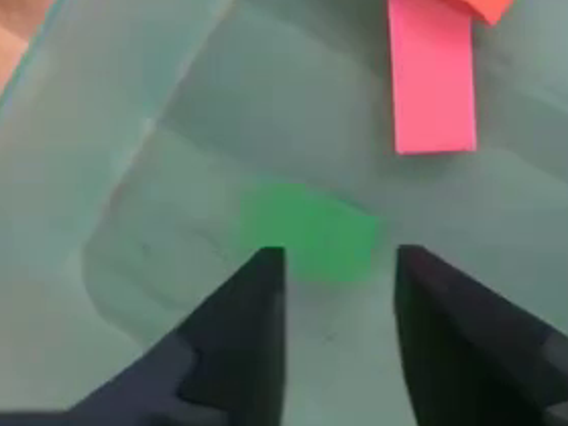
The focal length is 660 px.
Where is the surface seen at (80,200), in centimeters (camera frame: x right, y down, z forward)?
(-6.2, -0.4, 20.2)

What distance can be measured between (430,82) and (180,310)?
0.098 m

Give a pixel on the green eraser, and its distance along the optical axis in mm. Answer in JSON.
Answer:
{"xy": [314, 229], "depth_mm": 190}

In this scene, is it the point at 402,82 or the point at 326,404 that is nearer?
the point at 402,82

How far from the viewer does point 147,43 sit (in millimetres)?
192

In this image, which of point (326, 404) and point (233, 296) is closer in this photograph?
point (233, 296)

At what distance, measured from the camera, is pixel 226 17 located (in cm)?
18.8

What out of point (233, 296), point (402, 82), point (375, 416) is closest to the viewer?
point (233, 296)

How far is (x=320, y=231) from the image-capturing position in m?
0.190

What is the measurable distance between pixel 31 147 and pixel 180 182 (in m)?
0.049

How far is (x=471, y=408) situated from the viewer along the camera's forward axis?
7.6cm

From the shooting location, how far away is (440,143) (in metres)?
0.173

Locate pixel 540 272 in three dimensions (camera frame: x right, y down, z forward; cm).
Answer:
(7.0, 1.6, 18.1)

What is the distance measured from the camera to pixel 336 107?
0.185 m

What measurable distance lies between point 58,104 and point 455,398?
159 millimetres

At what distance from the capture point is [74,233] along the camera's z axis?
203 millimetres

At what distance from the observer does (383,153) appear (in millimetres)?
185

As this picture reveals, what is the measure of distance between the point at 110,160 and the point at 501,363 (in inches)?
6.05
